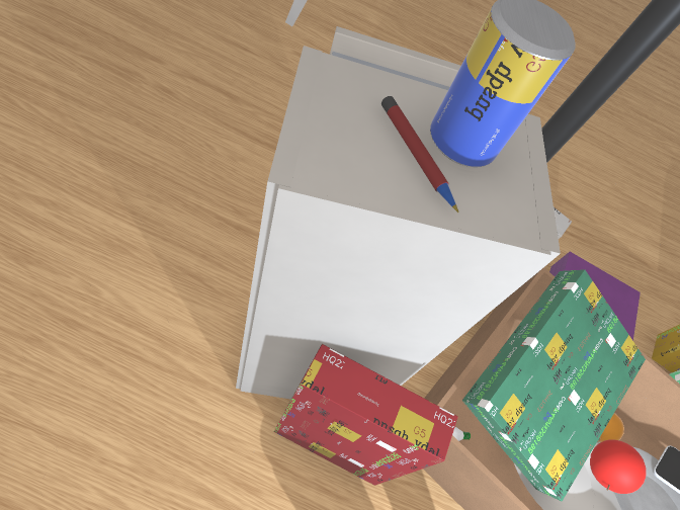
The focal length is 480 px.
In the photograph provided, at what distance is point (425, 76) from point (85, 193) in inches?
29.07

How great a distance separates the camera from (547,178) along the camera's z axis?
1.415 ft

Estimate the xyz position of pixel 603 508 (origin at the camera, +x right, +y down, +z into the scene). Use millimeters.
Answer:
(439, 422, 769)

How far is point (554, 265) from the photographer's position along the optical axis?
3.695 feet

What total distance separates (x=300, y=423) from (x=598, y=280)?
2.486 feet

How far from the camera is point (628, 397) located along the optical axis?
36.93 inches

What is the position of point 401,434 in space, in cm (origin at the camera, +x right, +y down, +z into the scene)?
(7.3, 21.3, 56.5)

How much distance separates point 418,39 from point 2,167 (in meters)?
1.150

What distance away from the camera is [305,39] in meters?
1.355

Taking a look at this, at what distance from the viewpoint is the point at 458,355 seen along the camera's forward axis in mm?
952

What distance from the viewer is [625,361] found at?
0.786 meters

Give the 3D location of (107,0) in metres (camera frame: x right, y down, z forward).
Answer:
(-0.584, -0.643, 1.251)

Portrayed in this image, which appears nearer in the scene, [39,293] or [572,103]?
[572,103]

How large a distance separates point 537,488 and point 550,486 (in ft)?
0.159

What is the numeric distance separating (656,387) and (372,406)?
25.33 inches

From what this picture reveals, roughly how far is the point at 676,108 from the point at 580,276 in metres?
1.339

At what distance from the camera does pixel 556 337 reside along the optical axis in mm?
728

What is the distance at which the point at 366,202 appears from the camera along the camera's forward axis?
36.9 cm

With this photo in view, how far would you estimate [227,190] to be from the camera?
3.421 ft
